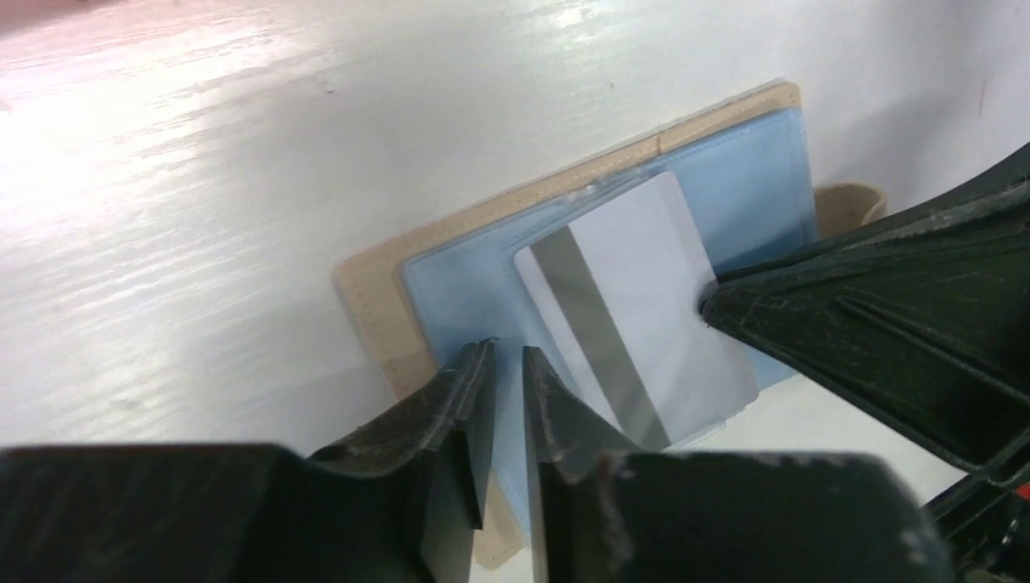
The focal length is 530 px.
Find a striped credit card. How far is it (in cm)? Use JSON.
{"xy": [616, 276], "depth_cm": 15.9}
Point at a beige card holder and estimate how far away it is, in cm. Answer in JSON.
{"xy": [369, 284], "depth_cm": 13.8}
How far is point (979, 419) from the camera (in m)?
0.133
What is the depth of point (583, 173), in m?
0.152
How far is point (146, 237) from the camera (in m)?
0.116
